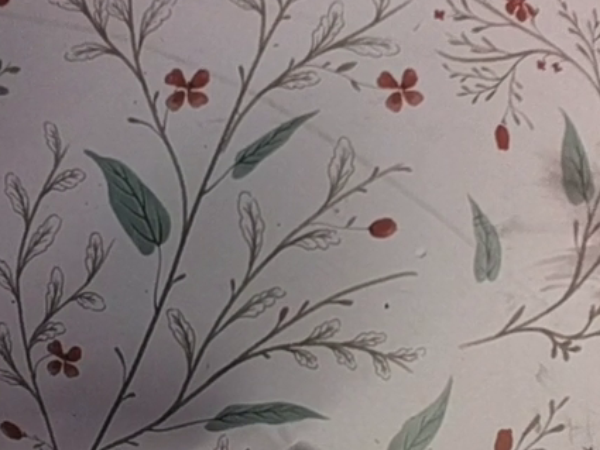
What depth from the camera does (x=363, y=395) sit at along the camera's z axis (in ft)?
0.444

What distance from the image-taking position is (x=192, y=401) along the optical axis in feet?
0.427

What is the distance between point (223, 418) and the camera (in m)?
0.131

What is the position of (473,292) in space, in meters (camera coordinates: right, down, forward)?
(0.053, 0.020, 0.139)

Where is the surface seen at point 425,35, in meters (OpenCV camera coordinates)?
(0.039, -0.059, 0.139)

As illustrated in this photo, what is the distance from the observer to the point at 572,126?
144 mm

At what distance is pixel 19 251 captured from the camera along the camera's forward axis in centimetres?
12.6

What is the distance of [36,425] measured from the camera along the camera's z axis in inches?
4.91

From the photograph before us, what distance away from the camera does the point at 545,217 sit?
0.467ft

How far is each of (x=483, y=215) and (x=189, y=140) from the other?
0.294 ft

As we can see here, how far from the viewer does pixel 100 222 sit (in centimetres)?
12.8

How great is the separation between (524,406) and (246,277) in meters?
0.101

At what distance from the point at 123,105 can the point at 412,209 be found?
0.089m

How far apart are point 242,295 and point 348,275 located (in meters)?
0.030

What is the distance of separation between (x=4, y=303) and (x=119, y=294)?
0.038 meters

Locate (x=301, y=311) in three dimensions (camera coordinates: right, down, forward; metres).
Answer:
(0.000, 0.024, 0.134)

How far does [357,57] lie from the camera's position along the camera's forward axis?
13.7 centimetres

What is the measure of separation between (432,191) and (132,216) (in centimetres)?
8.7
